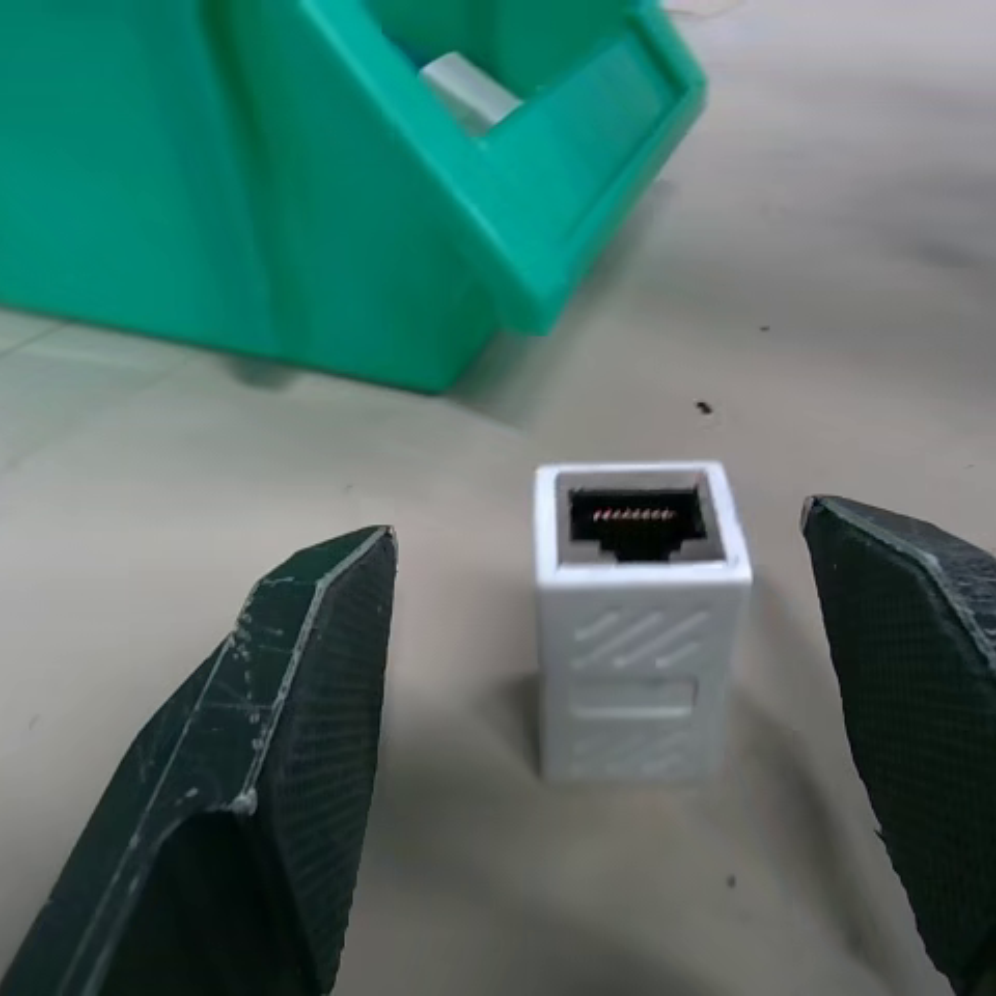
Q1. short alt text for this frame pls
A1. White Ethernet coupler between open gripper fingers, green bin behind

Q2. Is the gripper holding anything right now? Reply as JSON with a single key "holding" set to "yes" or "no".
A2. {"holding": "no"}

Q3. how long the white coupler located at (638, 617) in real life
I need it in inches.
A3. That's around 1.5 inches.

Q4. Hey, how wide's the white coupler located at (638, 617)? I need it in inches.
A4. Close to 0.8 inches.

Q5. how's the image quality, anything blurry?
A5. It's a bit soft overall, with the background and the surface at the upper right noticeably blurred.

